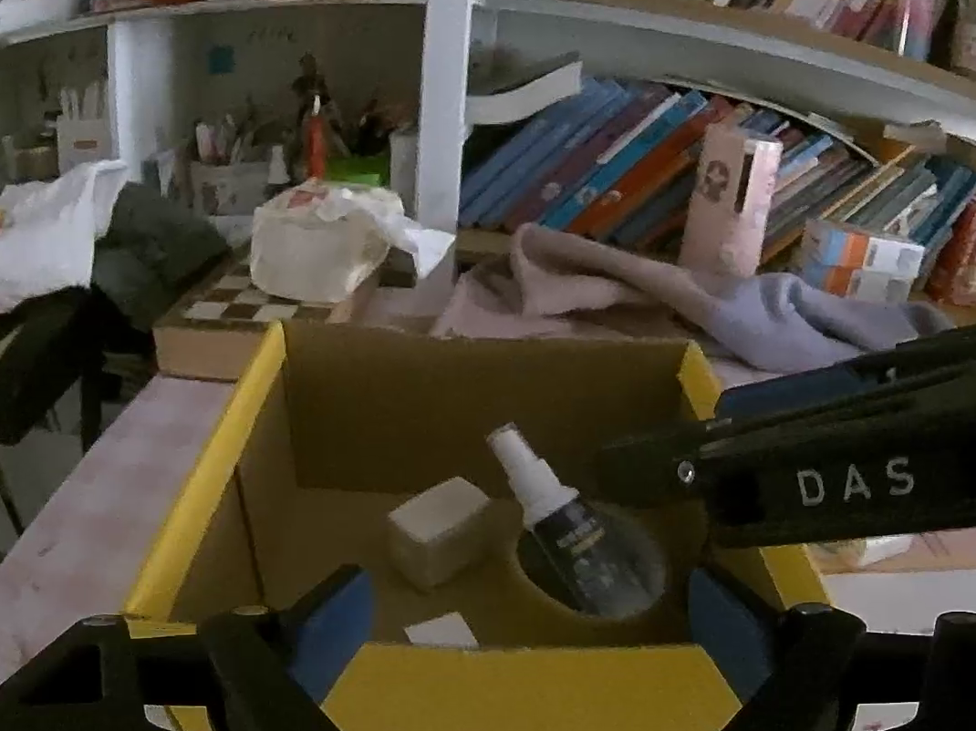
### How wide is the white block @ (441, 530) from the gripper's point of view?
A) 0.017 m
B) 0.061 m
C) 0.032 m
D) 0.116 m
B

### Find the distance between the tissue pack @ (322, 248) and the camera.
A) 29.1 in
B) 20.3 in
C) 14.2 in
B

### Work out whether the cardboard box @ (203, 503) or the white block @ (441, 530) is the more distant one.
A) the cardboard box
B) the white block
B

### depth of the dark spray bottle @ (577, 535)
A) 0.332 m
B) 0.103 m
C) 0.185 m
A

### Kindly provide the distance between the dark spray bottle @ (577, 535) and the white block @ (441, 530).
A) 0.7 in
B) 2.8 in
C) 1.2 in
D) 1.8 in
B

